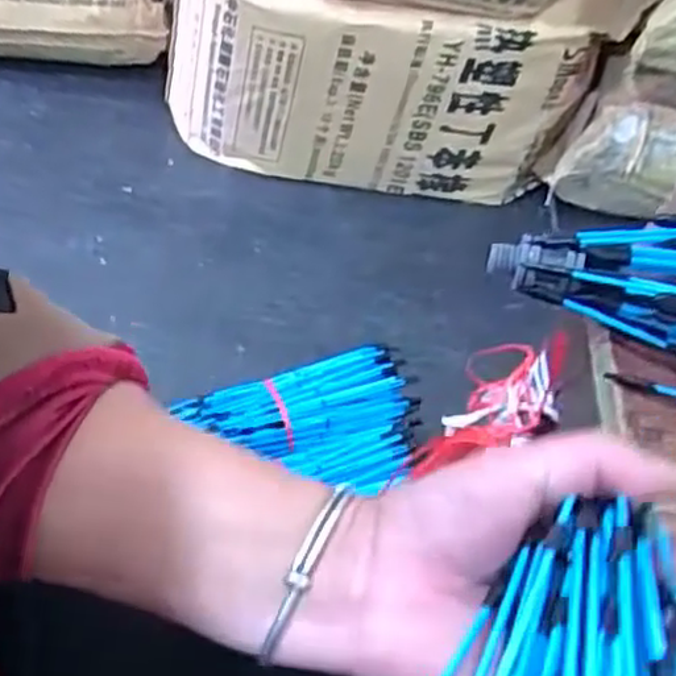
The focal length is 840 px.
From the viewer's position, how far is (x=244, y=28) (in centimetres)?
138.8

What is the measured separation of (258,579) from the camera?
0.25 metres

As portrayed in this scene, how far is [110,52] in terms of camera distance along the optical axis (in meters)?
1.64

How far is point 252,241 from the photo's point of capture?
1.56 m

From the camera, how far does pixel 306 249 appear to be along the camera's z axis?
1567mm

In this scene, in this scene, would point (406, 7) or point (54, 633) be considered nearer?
point (54, 633)

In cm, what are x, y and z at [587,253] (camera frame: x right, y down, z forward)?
(10.1, -3.4, 37.7)

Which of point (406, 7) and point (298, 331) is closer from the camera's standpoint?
point (406, 7)

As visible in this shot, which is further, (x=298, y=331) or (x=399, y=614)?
(x=298, y=331)

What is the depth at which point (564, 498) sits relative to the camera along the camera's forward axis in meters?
0.27

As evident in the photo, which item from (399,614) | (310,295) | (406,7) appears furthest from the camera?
(310,295)

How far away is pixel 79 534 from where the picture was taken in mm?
253

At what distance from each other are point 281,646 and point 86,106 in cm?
160.2

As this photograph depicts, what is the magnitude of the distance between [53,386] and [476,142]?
1374 mm

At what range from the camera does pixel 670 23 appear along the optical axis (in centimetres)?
133.8

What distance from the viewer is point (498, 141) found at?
5.149ft

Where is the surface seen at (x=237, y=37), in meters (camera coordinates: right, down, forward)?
(-0.173, -0.492, 1.408)

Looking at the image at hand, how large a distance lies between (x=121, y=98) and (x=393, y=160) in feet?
1.85

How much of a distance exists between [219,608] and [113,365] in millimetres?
91

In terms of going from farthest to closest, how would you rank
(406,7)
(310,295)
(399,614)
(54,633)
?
(310,295) → (406,7) → (54,633) → (399,614)

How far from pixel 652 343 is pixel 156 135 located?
1.42 meters

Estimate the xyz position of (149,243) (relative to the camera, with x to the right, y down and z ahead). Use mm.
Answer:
(-354, -174, 1536)

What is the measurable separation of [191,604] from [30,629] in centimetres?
20.3
